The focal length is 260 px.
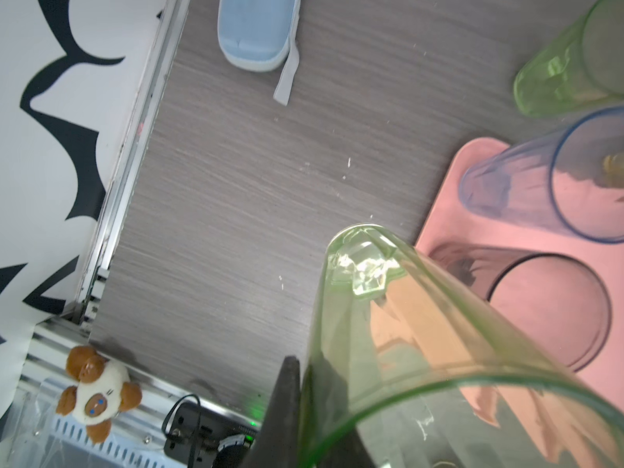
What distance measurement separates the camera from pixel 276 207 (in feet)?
1.06

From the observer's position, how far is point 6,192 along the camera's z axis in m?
0.26

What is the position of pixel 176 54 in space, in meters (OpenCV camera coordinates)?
(-0.168, -0.207, 0.310)

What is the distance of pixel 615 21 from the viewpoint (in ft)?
0.72

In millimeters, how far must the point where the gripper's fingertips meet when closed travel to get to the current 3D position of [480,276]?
171

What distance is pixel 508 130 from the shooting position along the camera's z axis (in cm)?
30.8

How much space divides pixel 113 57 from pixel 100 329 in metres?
0.33

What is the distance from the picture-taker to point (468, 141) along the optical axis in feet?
1.02

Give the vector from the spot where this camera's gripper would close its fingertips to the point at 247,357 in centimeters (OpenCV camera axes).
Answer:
(-8.2, 10.3, 24.9)

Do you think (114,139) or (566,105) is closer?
(566,105)

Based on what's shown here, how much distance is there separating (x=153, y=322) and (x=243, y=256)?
0.15 m

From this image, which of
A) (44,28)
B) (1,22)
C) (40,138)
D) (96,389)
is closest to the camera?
(1,22)

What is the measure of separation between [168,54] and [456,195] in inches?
15.82

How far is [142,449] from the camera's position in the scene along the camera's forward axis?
1.163 ft

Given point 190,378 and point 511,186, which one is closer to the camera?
point 511,186

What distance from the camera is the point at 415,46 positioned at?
301mm

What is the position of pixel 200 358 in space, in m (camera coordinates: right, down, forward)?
(-0.147, 0.153, 0.347)

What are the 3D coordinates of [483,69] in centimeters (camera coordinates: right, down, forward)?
(19.8, -17.9, 30.1)

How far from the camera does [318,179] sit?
32.0cm

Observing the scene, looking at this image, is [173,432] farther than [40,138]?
Yes

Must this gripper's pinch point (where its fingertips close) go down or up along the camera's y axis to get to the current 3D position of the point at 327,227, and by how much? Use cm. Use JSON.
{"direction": "up", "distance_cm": 5.5}

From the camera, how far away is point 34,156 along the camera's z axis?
272 millimetres

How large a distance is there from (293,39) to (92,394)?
1.485 ft

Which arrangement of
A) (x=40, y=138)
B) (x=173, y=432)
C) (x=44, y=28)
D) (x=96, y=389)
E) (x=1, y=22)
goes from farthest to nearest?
(x=173, y=432) → (x=96, y=389) → (x=40, y=138) → (x=44, y=28) → (x=1, y=22)

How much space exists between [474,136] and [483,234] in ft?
0.36

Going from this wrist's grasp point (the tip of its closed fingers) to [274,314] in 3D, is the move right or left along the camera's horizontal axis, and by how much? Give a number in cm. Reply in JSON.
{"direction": "left", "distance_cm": 4.5}

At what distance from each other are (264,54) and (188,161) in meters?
0.15
